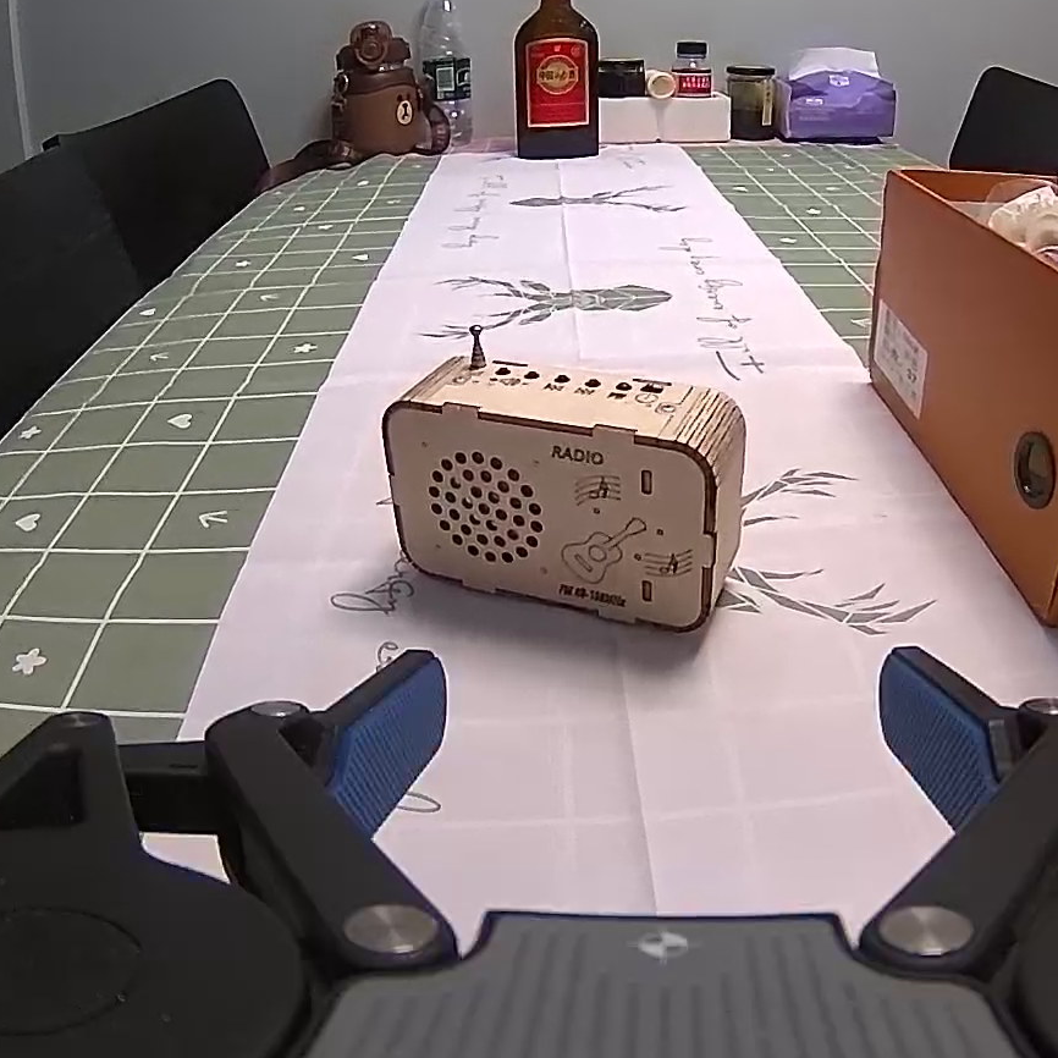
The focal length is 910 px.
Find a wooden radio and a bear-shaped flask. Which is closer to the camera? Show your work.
Wooden radio: at (561, 505), depth ≈ 28.8 cm
Bear-shaped flask: at (372, 89), depth ≈ 103.0 cm
Compare the depths: 28.8 < 103.0
Closer: wooden radio
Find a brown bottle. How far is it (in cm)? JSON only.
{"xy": [555, 59], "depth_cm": 97.9}
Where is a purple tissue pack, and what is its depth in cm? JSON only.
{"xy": [842, 92], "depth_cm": 112.6}
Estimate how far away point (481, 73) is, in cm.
112.6
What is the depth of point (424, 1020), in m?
0.049
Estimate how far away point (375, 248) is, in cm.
70.7
